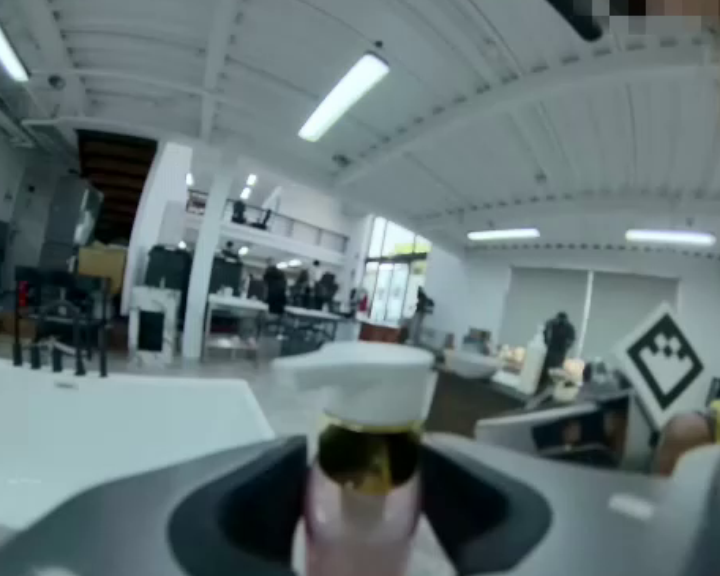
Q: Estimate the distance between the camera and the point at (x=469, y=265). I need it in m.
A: 5.74 meters
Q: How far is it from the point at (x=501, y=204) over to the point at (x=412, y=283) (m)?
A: 3.89 meters
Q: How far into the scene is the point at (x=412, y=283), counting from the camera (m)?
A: 6.95 meters
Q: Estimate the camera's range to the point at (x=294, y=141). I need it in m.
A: 2.78 meters
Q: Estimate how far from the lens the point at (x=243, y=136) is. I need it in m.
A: 2.71 meters
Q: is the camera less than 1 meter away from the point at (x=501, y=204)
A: No
